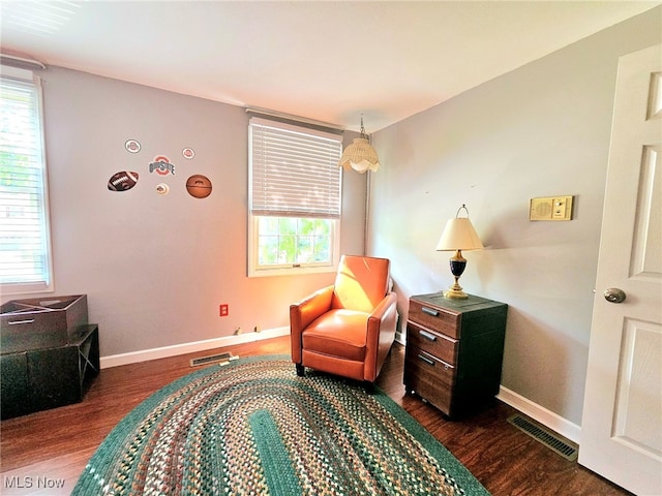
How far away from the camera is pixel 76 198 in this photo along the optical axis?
2102 millimetres

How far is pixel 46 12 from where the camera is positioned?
1.50 meters

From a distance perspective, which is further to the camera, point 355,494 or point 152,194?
point 152,194

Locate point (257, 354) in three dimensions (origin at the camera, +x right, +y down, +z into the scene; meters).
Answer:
(-0.69, 1.00, 2.55)

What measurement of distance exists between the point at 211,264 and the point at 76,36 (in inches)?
70.2

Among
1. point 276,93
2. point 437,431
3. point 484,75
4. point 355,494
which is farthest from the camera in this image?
point 276,93

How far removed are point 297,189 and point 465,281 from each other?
6.08ft

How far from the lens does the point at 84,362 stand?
1.95 metres

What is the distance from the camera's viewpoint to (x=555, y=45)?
64.7 inches

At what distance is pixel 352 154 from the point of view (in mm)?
2512

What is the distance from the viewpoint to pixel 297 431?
157cm

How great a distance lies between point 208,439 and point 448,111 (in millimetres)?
2933

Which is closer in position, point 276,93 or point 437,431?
point 437,431

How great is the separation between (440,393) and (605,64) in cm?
212

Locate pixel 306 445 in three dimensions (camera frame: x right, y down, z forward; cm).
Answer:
(-13, 107, 147)

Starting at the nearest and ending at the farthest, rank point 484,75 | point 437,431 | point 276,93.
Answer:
point 437,431
point 484,75
point 276,93

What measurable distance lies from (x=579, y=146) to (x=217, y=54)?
2.33m

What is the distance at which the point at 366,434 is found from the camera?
1.57 m

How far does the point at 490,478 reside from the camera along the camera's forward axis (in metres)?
1.34

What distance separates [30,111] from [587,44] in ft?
11.9

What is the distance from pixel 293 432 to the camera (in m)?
1.56

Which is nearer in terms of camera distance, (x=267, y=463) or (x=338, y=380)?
(x=267, y=463)

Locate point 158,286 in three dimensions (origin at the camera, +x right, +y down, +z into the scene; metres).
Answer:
(-1.53, 0.34, 2.41)
